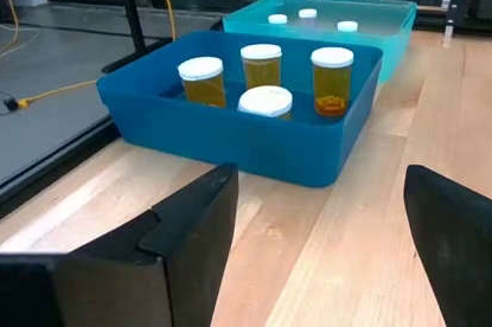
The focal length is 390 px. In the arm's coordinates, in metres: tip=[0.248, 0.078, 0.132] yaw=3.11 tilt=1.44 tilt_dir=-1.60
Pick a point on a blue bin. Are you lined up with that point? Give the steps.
Blue bin: at (294, 149)
Spot straight below the gripper: below the image
Error right in the image ≈ -0.008 m
Error up in the image ≈ 0.175 m
Image right, in the arm's axes = (cos(yaw), sin(yaw)) = (cos(3.11), sin(3.11)) = (-1.000, 0.032)
Image up, in the arm's axes = (-sin(yaw), cos(yaw)) = (-0.032, -1.000)
Move = error right × image right + error up × image up = -0.008 × (-1.000, 0.032) + 0.175 × (-0.032, -1.000) = (0.002, -0.175) m
Goal = tip + move = (0.248, 0.078) + (0.002, -0.175) = (0.250, -0.097) m
Length of the move = √(0.002² + (-0.175)²) = 0.175 m
Lined up (within 0.02 m)? 0.175 ≥ 0.02, so no
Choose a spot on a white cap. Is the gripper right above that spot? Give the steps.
White cap: at (199, 68)
Spot straight below the gripper: below the image
Error right in the image ≈ -0.103 m
Error up in the image ≈ 0.284 m
Image right, in the arm's axes = (cos(yaw), sin(yaw)) = (cos(3.11), sin(3.11)) = (-1.000, 0.032)
Image up, in the arm's axes = (-sin(yaw), cos(yaw)) = (-0.032, -1.000)
Move = error right × image right + error up × image up = -0.103 × (-1.000, 0.032) + 0.284 × (-0.032, -1.000) = (0.094, -0.287) m
Goal = tip + move = (0.248, 0.078) + (0.094, -0.287) = (0.342, -0.209) m
Length of the move = √(0.094² + (-0.287)²) = 0.302 m
Lined up (within 0.02 m)? 0.302 ≥ 0.02, so no
